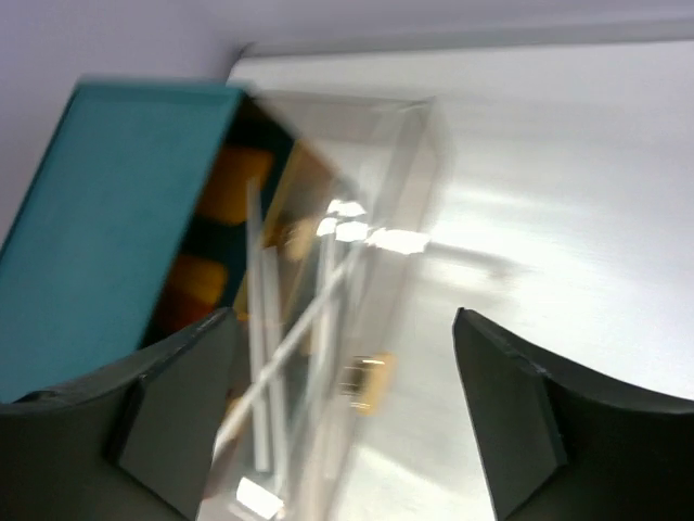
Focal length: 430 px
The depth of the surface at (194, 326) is 12.3 centimetres.
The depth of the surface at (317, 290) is 45.3 centimetres.
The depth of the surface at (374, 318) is 46.1 centimetres.
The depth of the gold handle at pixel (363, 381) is 24.2 centimetres.
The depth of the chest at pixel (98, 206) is 34.9 centimetres.
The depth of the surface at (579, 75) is 43.1 centimetres.
